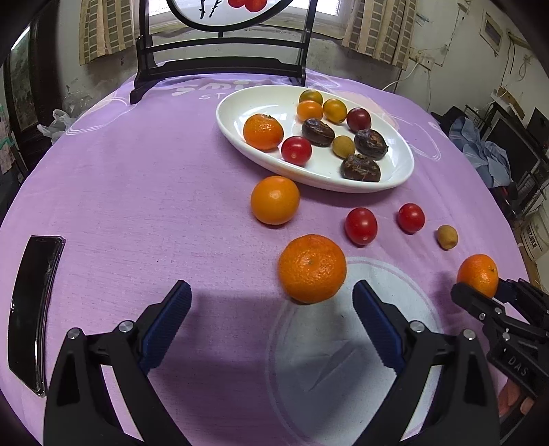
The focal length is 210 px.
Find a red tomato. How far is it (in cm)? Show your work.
Pixel: (361, 223)
Edges: (352, 209), (369, 242)
Span in pixels = sqrt((369 - 352)^2 + (242 - 209)^2) = 37 px
Real span ≈ 2.9 cm
Depth = focal length * real span / span in pixels = 210 * 2.9 / 37 = 16.5 cm
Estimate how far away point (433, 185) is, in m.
0.24
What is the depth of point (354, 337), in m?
0.12
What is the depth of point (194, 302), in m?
0.13
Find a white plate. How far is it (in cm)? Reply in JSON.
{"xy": [277, 101], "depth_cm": 29.4}
